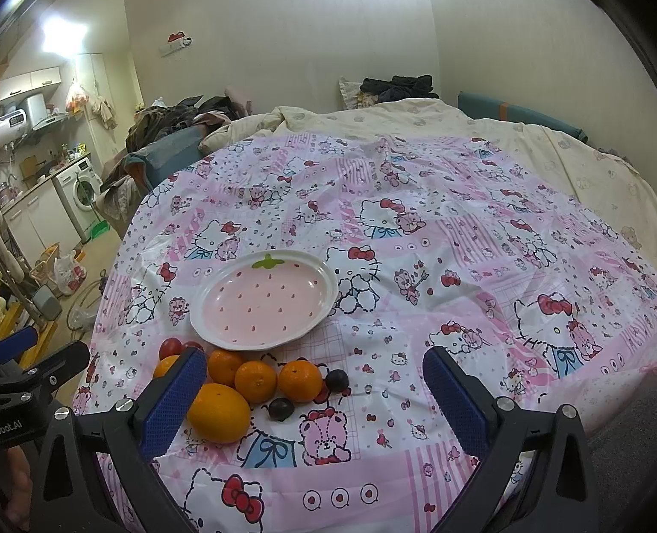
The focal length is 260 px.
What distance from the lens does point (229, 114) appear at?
114.8 cm

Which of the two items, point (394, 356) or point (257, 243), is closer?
point (394, 356)

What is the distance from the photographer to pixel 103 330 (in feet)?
1.13

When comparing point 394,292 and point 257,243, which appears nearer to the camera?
point 394,292

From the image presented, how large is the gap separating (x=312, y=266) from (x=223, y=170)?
0.48 m

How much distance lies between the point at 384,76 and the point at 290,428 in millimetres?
1891

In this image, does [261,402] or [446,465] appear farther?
[261,402]

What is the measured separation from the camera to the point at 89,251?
1.64 metres

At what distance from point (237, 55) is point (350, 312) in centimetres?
173.7

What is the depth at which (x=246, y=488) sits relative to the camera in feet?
0.51

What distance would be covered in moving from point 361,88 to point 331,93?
8.02 inches

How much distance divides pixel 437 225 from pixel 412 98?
1.16 meters

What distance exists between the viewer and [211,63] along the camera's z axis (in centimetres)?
117.6

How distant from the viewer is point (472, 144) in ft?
2.35

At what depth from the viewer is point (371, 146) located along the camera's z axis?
0.65 m

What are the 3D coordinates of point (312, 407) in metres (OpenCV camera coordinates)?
(-0.014, 0.138, 0.231)

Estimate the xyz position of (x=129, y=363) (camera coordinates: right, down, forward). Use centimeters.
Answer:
(-26.2, 12.8, 25.8)

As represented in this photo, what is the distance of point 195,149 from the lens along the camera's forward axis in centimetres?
79.2

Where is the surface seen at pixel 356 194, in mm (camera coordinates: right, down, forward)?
(63, -158, 563)

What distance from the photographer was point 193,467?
167 mm

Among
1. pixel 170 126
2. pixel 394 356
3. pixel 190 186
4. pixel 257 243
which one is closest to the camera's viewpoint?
pixel 394 356

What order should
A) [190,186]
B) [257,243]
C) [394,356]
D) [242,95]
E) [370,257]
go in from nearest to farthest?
[394,356] → [370,257] → [257,243] → [190,186] → [242,95]

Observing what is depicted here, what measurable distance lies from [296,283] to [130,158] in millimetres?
526
